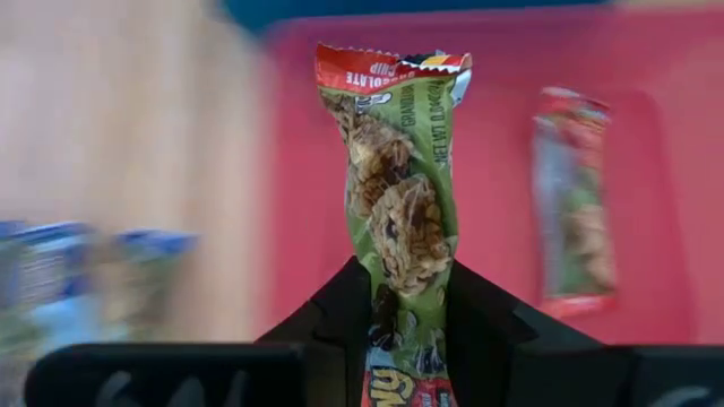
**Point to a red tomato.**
I can't answer that: there isn't a red tomato in the photo.

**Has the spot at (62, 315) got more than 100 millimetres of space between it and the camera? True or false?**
True.

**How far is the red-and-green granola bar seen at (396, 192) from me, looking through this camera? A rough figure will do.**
87 millimetres.

